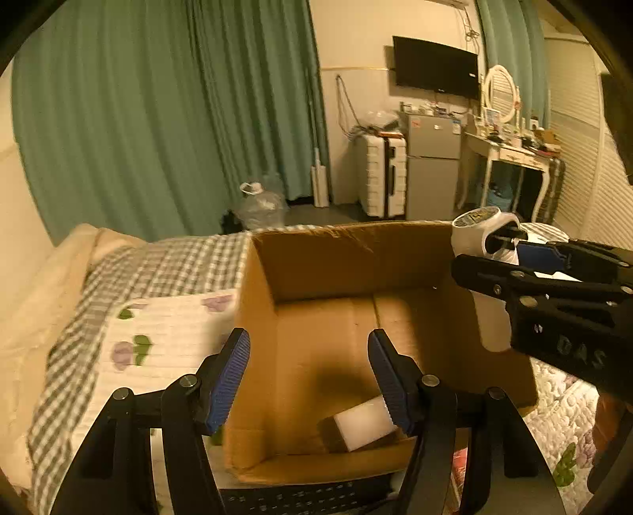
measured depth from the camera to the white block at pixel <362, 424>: 0.18 m
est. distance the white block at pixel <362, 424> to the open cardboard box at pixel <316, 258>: 0.16 m
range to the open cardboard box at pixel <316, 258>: 0.23 m
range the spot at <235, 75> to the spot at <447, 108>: 1.71 m
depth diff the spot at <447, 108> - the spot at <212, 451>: 1.19 m
